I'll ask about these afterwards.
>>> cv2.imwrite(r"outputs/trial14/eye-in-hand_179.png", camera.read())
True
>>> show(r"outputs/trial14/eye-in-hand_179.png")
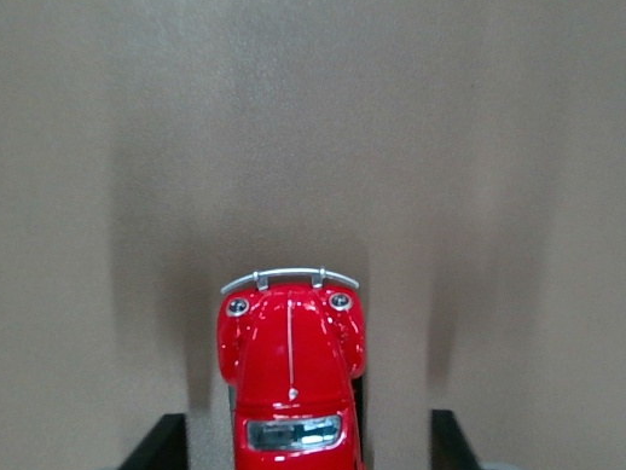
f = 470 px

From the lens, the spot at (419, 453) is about 162 mm away.
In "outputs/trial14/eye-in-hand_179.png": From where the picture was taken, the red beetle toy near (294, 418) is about 124 mm away.
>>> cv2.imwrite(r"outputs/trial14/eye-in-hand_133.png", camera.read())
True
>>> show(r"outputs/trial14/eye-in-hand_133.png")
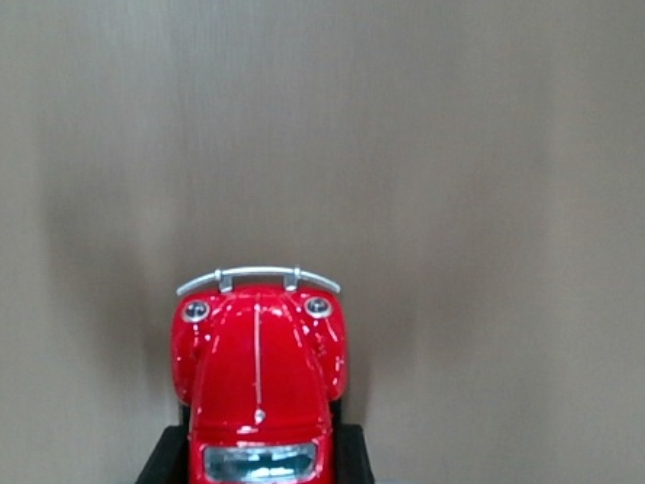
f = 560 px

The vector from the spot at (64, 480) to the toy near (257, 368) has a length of 74 mm.
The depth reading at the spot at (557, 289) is 163 mm.
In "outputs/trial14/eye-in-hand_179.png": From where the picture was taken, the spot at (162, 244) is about 152 mm away.
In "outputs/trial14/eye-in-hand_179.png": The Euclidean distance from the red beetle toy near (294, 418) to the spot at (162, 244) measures 69 mm.
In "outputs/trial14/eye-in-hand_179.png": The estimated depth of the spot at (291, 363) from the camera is 128 mm.
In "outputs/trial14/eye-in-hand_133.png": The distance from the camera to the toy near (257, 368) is 127 mm.
